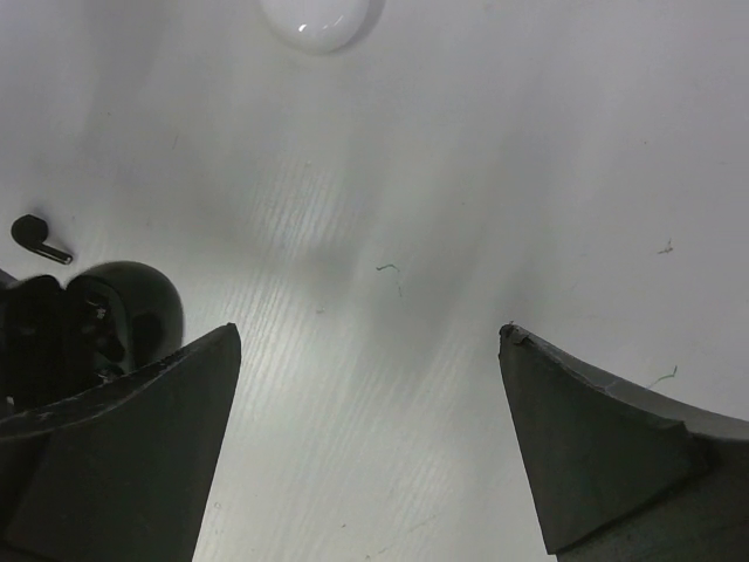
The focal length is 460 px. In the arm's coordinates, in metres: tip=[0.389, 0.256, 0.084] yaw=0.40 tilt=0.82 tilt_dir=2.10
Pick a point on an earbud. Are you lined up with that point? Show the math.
Earbud: pixel (29, 231)
Spot straight below the gripper: (390, 306)
Offset right in the picture ≈ -0.185 m
Offset up in the picture ≈ 0.037 m
Picture right, in the arm's axes = (cos(yaw), sin(yaw)) = (cos(0.40), sin(0.40)) = (0.921, 0.389)
Picture up, in the arm's axes = (-sin(yaw), cos(yaw)) = (-0.389, 0.921)
Move = offset right * picture right + offset up * picture up = -0.185 * (0.921, 0.389) + 0.037 * (-0.389, 0.921) = (-0.185, -0.038) m
Goal = tip + move = (0.389, 0.256) + (-0.185, -0.038) = (0.204, 0.218) m
Distance to move = sqrt((-0.185)^2 + (-0.038)^2) = 0.189 m
Lined up (within 0.02 m)? 0.189 >= 0.02, so no
